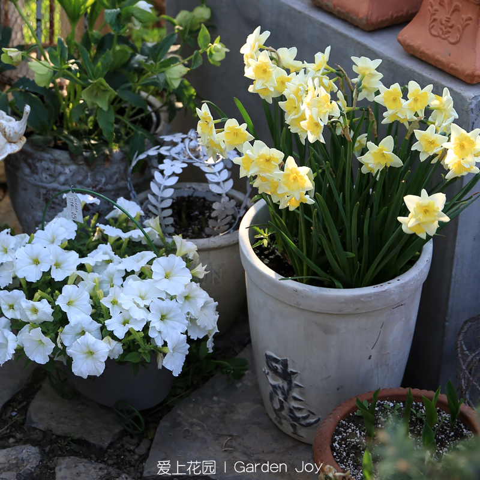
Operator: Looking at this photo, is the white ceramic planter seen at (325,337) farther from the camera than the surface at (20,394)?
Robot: No
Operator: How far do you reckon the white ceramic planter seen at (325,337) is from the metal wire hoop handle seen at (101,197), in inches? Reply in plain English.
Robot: In the real scene, the white ceramic planter seen at (325,337) and the metal wire hoop handle seen at (101,197) are separated by 16.7 inches, point to point.
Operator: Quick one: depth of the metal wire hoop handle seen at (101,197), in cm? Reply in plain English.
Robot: The camera is separated from the metal wire hoop handle seen at (101,197) by 131.2 centimeters.
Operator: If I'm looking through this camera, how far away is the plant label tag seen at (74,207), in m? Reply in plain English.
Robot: The plant label tag seen at (74,207) is at a depth of 1.282 meters.
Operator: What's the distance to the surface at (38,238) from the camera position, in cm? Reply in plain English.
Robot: Measured from the camera, the surface at (38,238) is 125.2 centimeters away.
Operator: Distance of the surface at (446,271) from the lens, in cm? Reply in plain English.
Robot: The surface at (446,271) appears at a camera distance of 122.3 centimeters.
